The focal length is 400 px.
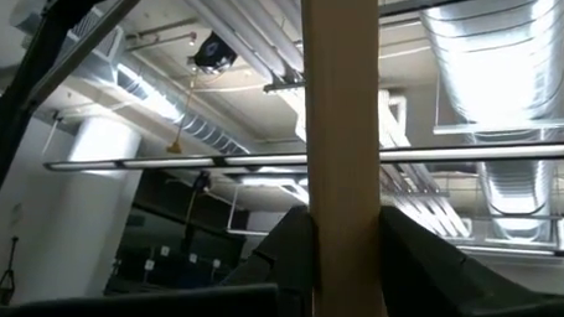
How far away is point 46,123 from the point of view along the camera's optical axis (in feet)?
16.60

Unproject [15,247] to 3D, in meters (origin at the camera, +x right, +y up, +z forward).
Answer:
(-2.897, -0.971, 4.651)

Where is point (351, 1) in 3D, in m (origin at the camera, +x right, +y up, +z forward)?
(0.017, 0.037, 0.093)

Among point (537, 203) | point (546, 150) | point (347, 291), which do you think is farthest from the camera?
point (537, 203)

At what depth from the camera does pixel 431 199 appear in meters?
4.21

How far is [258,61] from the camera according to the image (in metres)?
2.39

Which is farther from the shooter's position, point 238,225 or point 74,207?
point 238,225

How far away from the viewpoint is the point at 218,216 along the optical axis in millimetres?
6203

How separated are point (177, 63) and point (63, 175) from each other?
7.952 ft

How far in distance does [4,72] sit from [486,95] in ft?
14.81

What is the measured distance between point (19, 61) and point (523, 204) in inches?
203.31

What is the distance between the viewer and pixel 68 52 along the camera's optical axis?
686 mm

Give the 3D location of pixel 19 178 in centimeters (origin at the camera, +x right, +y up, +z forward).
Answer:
(-295.8, -23.3, 481.0)

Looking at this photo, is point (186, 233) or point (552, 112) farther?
point (186, 233)

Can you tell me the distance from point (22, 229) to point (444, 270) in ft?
18.11

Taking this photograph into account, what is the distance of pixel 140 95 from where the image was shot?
3604 mm

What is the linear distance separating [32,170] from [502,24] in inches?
198.66

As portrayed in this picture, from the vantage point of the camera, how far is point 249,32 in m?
2.19

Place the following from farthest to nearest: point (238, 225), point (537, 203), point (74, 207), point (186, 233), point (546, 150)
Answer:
point (238, 225) > point (186, 233) > point (74, 207) > point (537, 203) > point (546, 150)

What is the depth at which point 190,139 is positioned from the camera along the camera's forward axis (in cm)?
433.1

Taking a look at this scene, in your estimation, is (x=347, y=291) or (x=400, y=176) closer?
(x=347, y=291)

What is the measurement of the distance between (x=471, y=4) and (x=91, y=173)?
467.9 cm

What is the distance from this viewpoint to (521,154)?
91.79 inches
